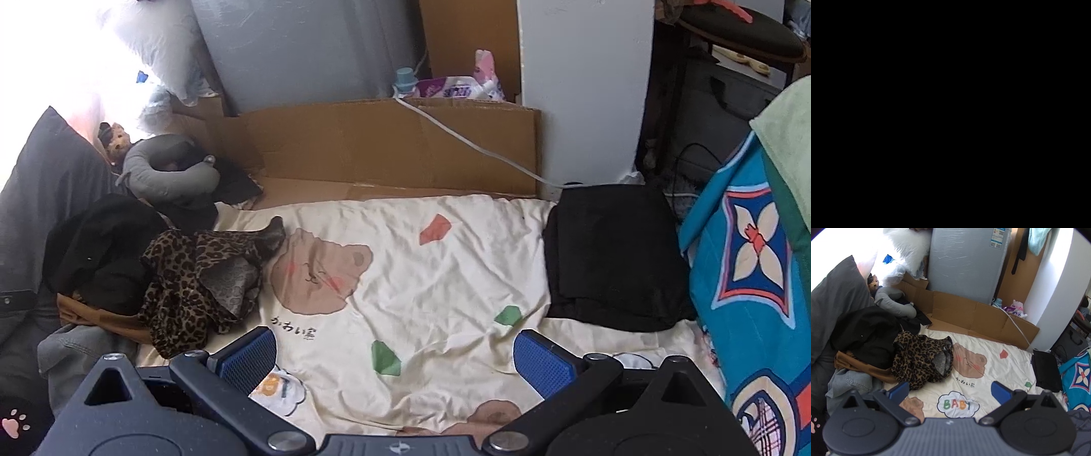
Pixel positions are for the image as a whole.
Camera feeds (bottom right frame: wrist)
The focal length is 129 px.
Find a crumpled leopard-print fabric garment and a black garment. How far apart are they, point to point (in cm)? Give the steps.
Crumpled leopard-print fabric garment: at (923, 361), depth ≈ 53.4 cm
Black garment: at (869, 335), depth ≈ 46.7 cm
Offset across the image ≈ 25.8 cm
Depth offset = 53.4 - 46.7 = 6.7 cm
Total distance = √(offset across the image² + depth offset²) = √(25.8² + 6.7²) = 26.7 cm
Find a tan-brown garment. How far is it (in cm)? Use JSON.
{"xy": [863, 366], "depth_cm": 40.3}
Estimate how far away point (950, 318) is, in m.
0.880
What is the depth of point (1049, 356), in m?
0.726
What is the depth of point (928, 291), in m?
0.773
